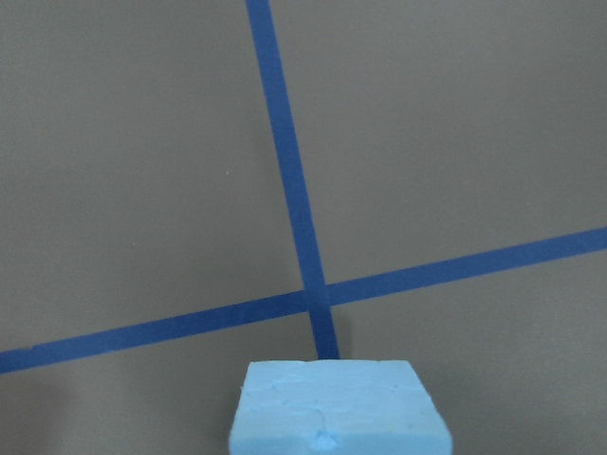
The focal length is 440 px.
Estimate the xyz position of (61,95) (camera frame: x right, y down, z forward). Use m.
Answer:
(-0.108, -0.060, 0.196)

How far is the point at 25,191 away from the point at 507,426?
0.247m

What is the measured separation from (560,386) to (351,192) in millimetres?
134

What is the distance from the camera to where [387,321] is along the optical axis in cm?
20.4

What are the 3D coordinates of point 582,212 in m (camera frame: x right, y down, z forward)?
(0.129, -0.008, 0.203)

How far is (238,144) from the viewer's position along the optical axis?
0.651 ft

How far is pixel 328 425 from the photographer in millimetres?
122

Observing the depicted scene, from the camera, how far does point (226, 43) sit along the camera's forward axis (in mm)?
196

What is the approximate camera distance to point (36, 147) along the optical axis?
0.197 metres

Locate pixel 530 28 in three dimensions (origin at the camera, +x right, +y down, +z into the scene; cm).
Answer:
(10.3, -9.1, 19.8)

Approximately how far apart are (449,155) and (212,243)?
115mm

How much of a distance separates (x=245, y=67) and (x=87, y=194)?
3.58 inches

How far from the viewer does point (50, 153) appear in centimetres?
19.7

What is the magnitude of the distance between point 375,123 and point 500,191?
0.214 ft

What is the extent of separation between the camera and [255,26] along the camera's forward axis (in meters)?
0.196

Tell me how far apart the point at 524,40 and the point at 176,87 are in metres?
0.158

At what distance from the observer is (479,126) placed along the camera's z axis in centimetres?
20.0

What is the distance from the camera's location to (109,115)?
19.7 cm
